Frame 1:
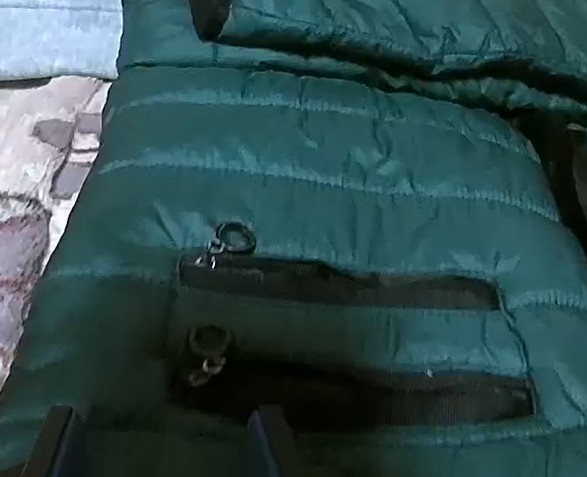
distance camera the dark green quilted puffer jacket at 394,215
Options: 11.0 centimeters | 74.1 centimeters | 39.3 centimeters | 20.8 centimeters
20.8 centimeters

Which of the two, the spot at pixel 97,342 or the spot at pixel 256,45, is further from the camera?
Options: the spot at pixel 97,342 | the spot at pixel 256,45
the spot at pixel 256,45

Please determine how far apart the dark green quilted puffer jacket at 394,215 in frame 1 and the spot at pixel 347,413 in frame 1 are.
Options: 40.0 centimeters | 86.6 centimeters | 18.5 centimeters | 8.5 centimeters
8.5 centimeters

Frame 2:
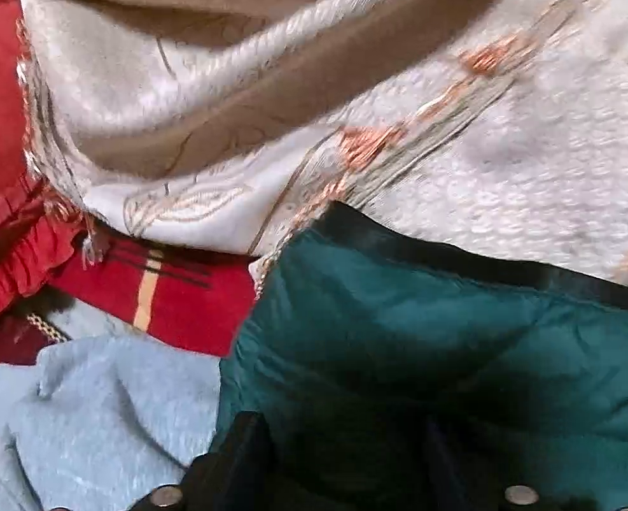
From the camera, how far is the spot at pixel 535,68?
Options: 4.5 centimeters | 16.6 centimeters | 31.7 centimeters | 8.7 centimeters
16.6 centimeters

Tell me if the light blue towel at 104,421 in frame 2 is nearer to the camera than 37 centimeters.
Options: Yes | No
Yes

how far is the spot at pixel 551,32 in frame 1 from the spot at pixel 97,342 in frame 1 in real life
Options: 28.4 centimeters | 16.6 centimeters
28.4 centimeters

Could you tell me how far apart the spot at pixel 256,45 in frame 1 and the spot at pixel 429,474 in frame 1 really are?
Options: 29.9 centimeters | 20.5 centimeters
20.5 centimeters

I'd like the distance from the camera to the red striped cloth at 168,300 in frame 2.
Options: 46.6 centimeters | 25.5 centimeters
25.5 centimeters

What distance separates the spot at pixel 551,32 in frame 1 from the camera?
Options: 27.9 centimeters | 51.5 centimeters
27.9 centimeters

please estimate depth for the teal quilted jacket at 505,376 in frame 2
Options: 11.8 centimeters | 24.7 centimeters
11.8 centimeters

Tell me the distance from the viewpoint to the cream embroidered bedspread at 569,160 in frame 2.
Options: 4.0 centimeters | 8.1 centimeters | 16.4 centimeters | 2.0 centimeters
16.4 centimeters

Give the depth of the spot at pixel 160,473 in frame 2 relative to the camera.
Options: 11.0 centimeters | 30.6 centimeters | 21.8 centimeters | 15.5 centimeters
15.5 centimeters

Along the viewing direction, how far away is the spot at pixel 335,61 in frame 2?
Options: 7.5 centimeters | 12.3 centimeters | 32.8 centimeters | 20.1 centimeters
20.1 centimeters

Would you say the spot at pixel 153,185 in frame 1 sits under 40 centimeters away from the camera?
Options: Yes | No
Yes

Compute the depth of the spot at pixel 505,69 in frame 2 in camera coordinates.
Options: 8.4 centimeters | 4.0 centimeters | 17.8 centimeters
17.8 centimeters

